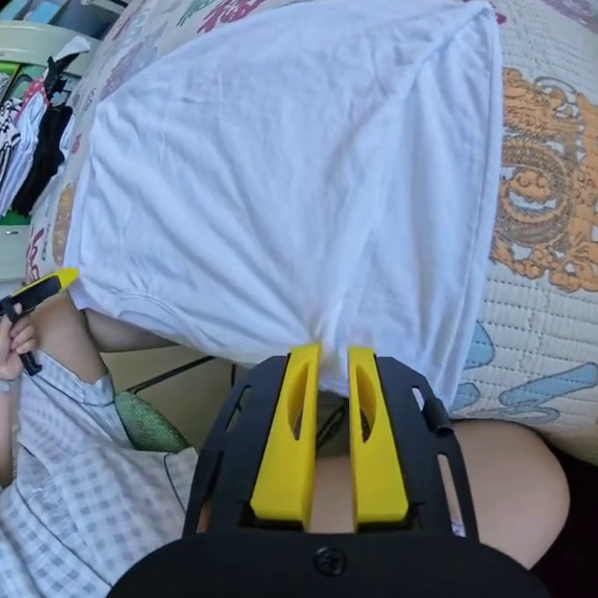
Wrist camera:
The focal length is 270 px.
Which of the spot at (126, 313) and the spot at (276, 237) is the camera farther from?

The spot at (126, 313).

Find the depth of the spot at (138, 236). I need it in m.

0.297 m.

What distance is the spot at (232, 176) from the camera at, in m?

0.224 m.

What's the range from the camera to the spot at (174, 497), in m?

0.195 m.

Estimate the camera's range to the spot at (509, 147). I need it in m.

0.135 m.

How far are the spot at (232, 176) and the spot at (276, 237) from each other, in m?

0.074 m.

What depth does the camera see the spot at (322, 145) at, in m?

0.187 m.

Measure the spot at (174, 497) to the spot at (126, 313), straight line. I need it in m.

0.231 m.

